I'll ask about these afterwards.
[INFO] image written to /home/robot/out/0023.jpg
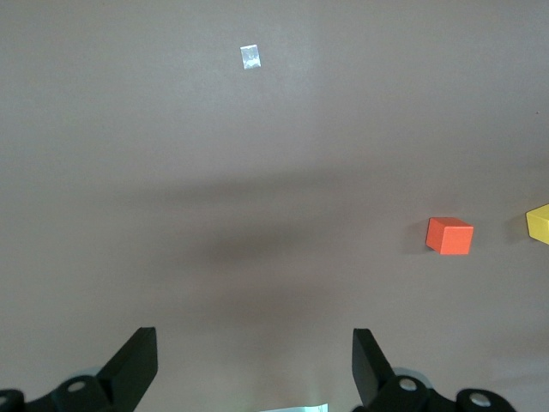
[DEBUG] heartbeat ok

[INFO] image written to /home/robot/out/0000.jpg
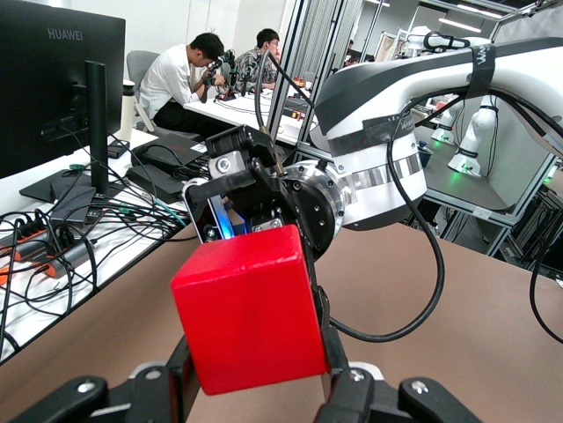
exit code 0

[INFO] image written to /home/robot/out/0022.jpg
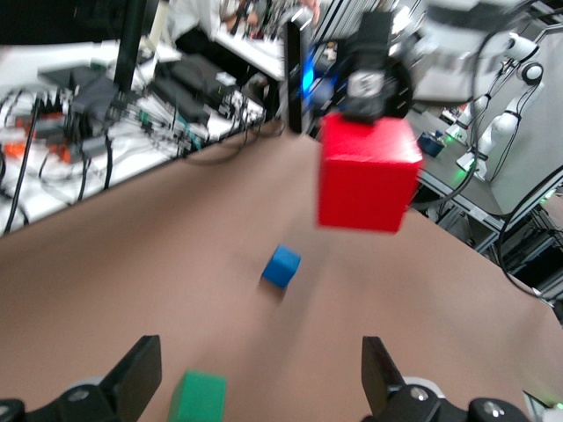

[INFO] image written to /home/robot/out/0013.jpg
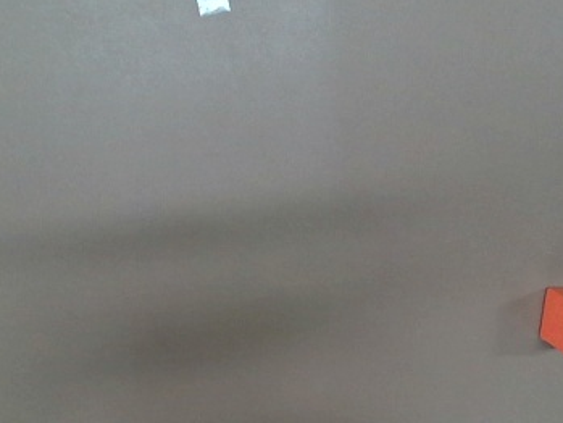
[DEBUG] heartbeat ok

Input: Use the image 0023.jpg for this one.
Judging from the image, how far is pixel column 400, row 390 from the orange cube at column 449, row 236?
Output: ~0.494 metres
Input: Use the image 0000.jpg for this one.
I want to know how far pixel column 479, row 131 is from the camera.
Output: Around 2.366 metres.
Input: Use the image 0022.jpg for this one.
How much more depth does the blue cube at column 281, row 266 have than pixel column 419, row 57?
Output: 0.261 metres.
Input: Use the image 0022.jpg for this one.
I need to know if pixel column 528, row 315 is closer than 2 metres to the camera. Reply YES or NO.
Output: YES
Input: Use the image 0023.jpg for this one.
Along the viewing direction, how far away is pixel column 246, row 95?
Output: Roughly 0.487 metres.
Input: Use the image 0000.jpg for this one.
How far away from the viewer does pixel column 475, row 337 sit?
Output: I'd say 0.803 metres.
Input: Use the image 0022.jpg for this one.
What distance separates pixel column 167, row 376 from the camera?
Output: Around 0.424 metres.
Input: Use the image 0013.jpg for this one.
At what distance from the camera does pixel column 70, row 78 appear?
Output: Roughly 0.496 metres.
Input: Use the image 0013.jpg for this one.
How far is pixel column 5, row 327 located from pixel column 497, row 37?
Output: 0.481 metres or so.
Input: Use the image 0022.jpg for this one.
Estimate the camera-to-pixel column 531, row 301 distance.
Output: It's about 1.161 metres away.
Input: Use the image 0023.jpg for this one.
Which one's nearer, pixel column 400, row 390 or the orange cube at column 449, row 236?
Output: It looks like pixel column 400, row 390 is nearer.
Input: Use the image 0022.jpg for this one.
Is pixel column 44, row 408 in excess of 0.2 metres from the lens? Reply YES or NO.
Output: NO
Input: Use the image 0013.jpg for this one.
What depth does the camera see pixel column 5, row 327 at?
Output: Depth: 0.525 metres.
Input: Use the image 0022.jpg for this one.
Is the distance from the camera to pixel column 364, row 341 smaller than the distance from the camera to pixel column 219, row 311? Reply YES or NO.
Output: YES
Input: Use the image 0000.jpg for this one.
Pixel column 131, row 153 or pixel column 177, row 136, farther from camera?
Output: pixel column 177, row 136
